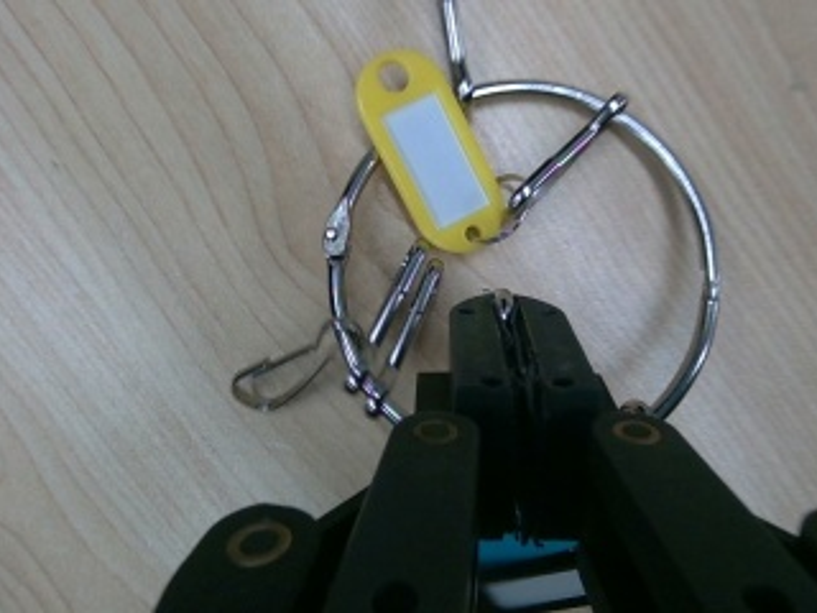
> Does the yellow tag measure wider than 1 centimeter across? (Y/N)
Y
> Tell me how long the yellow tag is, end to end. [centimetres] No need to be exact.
5 centimeters
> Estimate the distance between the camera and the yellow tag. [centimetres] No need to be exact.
13 centimeters
